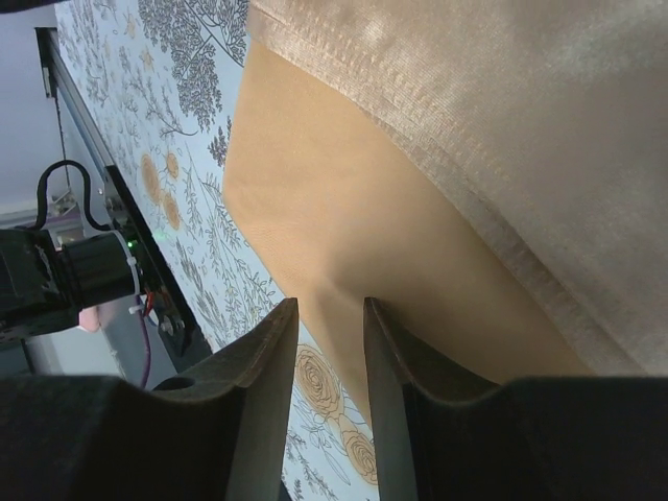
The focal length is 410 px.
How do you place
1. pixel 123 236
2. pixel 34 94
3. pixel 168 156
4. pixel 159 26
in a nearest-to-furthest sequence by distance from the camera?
pixel 159 26, pixel 168 156, pixel 123 236, pixel 34 94

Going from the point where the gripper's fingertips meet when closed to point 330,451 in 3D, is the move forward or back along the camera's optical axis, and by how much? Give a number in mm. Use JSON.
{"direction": "forward", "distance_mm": 63}

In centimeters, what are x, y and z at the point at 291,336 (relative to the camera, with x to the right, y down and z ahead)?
(-1.3, 2.5, 12.4)

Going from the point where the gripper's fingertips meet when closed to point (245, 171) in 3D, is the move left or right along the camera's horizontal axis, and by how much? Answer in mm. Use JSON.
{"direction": "left", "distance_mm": 38}

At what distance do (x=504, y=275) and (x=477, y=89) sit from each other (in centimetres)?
4.6

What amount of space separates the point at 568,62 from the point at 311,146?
3.30 inches

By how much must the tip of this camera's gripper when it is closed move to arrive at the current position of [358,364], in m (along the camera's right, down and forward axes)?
(0.011, 0.024, 0.011)

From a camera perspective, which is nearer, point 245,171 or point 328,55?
point 328,55

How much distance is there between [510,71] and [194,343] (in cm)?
32.7

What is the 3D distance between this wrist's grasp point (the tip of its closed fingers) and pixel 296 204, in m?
0.043

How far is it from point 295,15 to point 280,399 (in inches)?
4.47

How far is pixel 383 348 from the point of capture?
9.7cm

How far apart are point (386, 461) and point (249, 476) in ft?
0.110

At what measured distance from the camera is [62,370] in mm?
2056

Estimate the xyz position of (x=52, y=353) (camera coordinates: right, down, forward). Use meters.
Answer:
(-1.448, 0.505, 2.084)

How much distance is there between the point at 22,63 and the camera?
487mm

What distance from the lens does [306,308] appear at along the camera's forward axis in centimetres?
17.7

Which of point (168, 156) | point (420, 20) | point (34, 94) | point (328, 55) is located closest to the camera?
point (420, 20)

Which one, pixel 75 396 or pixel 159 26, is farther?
pixel 159 26

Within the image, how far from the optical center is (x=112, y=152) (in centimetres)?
38.9

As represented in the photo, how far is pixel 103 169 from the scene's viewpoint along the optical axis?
0.417 meters

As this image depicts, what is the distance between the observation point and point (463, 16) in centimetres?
9.5

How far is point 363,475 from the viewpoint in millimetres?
193

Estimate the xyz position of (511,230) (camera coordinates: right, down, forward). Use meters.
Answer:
(0.044, -0.006, 0.100)

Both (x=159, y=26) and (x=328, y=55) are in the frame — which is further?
(x=159, y=26)

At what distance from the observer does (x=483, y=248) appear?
0.353 ft

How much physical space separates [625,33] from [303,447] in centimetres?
23.2
